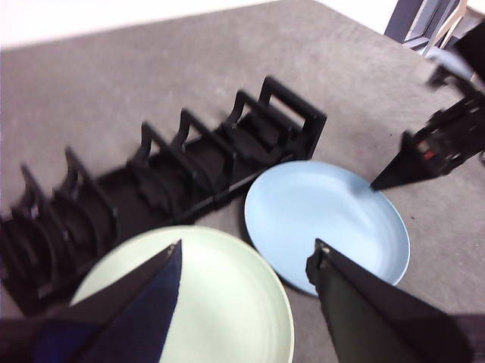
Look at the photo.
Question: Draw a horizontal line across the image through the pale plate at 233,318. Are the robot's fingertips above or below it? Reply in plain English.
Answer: The robot's fingertips appear above the pale plate at 233,318 in the image.

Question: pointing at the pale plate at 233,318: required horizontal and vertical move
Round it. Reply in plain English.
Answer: It needs 2 centimetres to the left and 17 centimetres down.

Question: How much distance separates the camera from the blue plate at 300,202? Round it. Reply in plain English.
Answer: Roughly 47 centimetres from the viewpoint.

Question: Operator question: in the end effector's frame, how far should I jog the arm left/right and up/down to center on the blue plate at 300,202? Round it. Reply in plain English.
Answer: Aligning the claw with the blue plate at 300,202 in gripper coordinates takes 7 centimetres to the right and 12 centimetres down.

